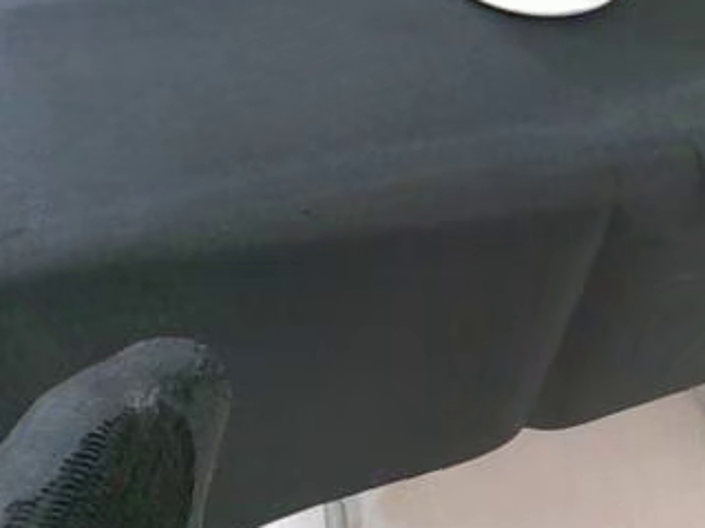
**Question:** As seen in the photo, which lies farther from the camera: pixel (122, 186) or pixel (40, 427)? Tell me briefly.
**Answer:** Pixel (122, 186), by depth.

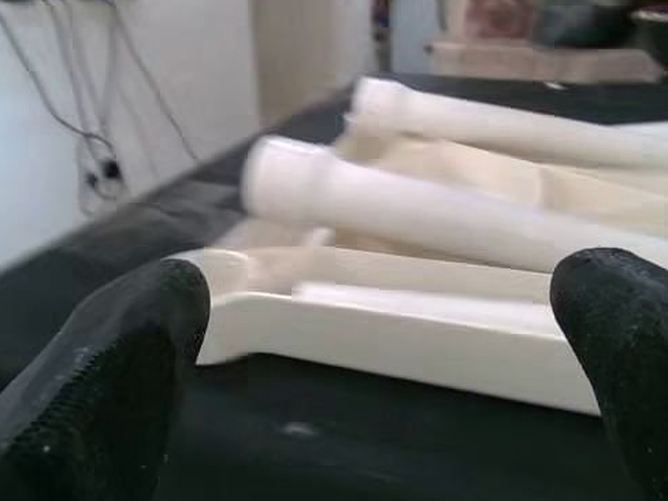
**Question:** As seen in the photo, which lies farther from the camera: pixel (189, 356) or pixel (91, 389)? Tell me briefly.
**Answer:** Pixel (189, 356), by depth.

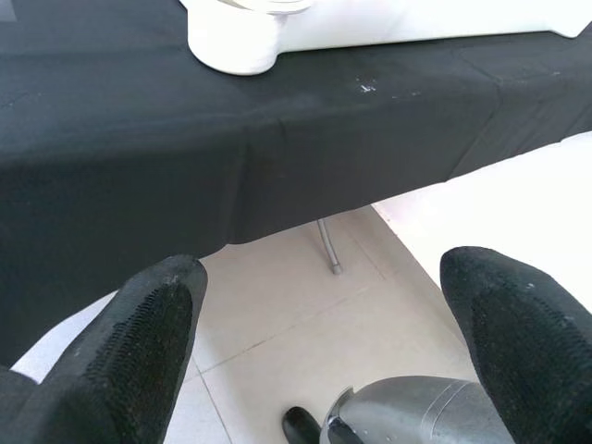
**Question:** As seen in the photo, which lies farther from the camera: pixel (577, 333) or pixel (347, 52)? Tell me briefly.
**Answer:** Pixel (347, 52), by depth.

